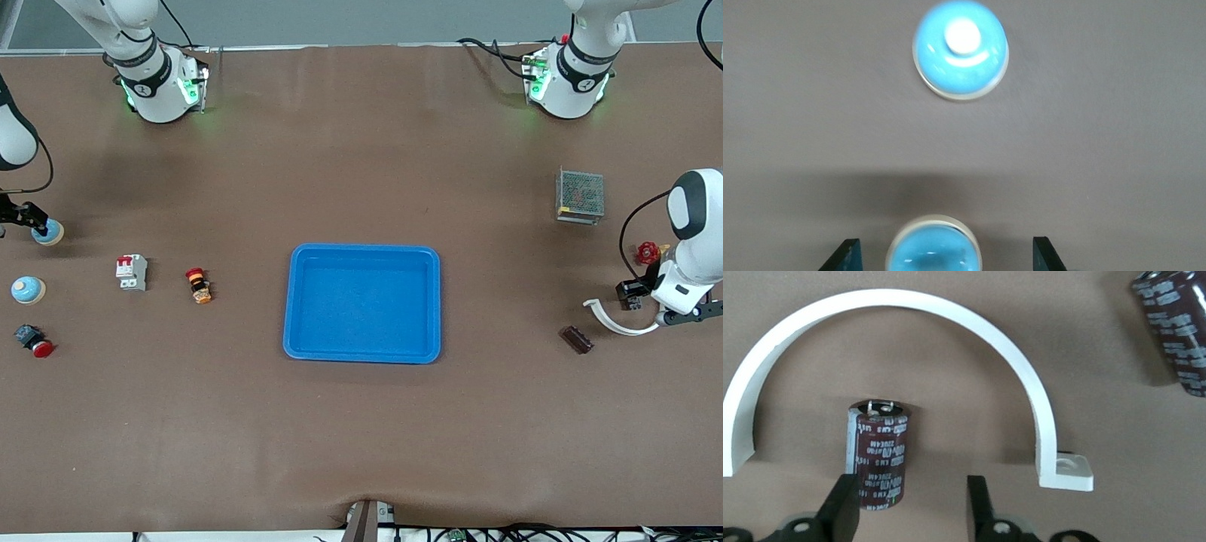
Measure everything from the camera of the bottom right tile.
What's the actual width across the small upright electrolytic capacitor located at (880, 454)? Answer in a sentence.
Measured across, the small upright electrolytic capacitor located at (880, 454) comes to 28 millimetres.
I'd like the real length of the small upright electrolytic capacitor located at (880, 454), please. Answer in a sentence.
Lengthwise, the small upright electrolytic capacitor located at (880, 454) comes in at around 52 millimetres.
